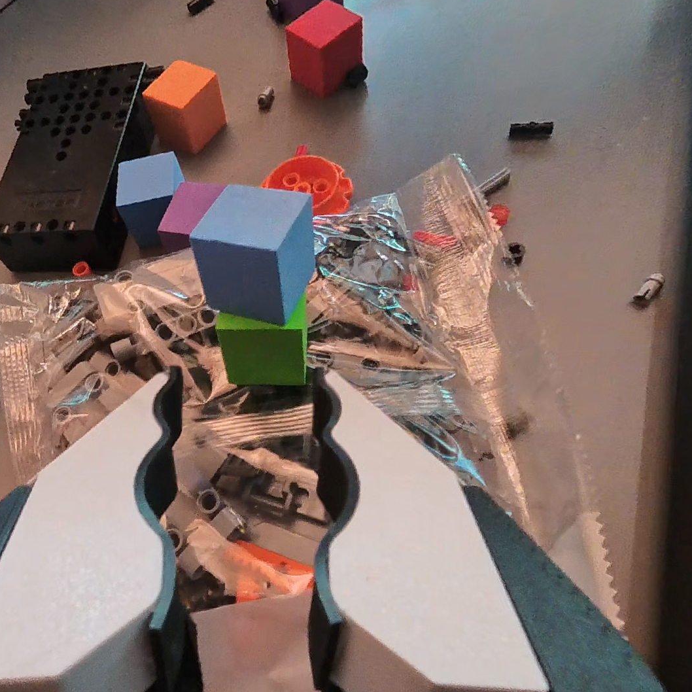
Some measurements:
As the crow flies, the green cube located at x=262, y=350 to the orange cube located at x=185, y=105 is 15.1 cm.
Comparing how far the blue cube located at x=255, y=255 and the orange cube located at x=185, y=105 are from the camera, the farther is the orange cube.
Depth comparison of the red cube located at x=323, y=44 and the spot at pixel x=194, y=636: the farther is the red cube located at x=323, y=44.
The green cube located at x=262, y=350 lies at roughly 15.2 cm from the camera.
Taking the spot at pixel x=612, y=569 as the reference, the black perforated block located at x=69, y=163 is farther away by 7.1 cm.
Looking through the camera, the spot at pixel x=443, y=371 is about 18.0 cm away.
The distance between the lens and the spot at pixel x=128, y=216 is 22.2 cm.
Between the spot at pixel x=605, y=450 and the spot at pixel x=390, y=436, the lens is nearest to the spot at pixel x=390, y=436.
